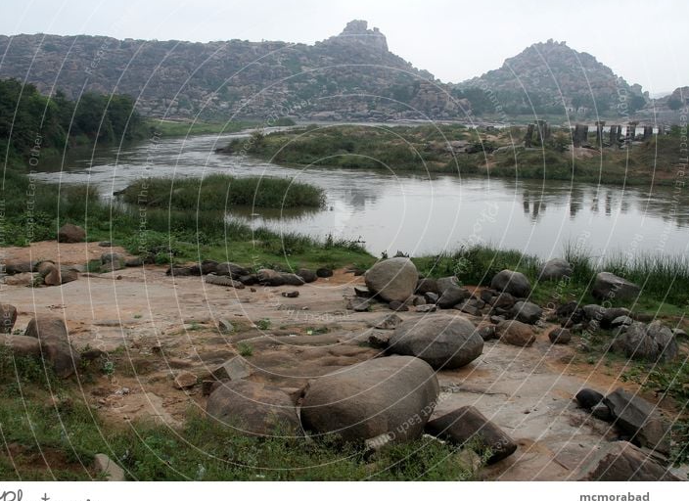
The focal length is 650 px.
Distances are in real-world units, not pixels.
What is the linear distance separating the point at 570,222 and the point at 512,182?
14.3 meters

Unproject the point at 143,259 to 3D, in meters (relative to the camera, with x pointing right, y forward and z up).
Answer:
(-4.65, 15.12, -0.21)

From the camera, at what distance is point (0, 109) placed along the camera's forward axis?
3703 cm

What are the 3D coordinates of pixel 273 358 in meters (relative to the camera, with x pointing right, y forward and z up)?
(-0.93, 8.60, -1.42)

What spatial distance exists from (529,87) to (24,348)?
2915 inches

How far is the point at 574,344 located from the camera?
9977mm

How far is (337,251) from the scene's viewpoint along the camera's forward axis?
18157mm

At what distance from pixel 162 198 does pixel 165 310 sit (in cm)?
1725

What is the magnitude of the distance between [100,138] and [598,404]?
59.8 meters

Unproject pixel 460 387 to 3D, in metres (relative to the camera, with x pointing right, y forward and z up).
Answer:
(1.44, 8.16, -1.70)

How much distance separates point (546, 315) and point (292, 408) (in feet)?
21.1

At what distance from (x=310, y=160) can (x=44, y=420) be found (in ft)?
141

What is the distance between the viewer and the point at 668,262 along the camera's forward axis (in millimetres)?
15159

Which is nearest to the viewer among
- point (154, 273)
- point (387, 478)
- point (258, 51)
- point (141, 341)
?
point (387, 478)

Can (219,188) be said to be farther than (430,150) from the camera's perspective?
No

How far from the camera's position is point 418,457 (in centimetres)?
590

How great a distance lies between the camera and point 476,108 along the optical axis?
7097 cm

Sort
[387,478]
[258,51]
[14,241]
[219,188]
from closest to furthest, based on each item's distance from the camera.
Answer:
1. [387,478]
2. [14,241]
3. [219,188]
4. [258,51]

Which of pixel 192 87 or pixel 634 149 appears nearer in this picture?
pixel 634 149

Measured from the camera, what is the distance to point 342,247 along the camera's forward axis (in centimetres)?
1916

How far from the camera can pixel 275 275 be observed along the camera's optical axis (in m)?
13.8

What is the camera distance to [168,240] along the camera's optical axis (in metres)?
17.3
